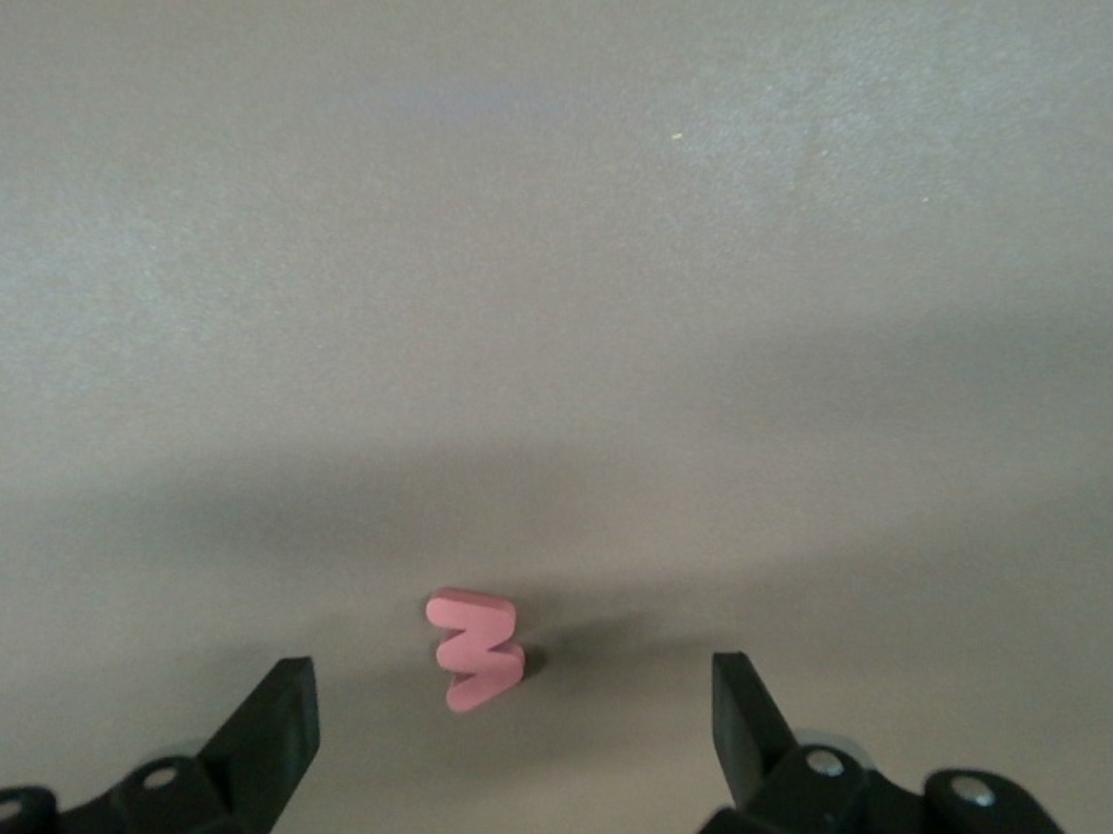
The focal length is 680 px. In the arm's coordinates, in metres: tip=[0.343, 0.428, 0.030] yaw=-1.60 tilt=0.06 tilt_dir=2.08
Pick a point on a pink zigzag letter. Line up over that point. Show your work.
Pink zigzag letter: pixel (477, 650)
Spot straight below the gripper: (529, 603)
Offset right in the image ~ -0.015 m
Offset up in the image ~ -0.010 m
Image right, in the arm's axes = (cos(yaw), sin(yaw)) = (cos(-1.60), sin(-1.60)) = (-0.029, -1.000)
Image up, in the arm's axes = (-sin(yaw), cos(yaw)) = (1.000, -0.029)
Move = offset right * image right + offset up * image up = -0.015 * (-0.029, -1.000) + (-0.010) * (1.000, -0.029) = (-0.010, 0.015) m
Target = tip + move = (0.343, 0.428) + (-0.010, 0.015) = (0.333, 0.443) m
Distance to move = sqrt((-0.010)**2 + 0.015**2) = 0.018 m
Lined up already (within 0.02 m)? 0.018 < 0.02, so yes
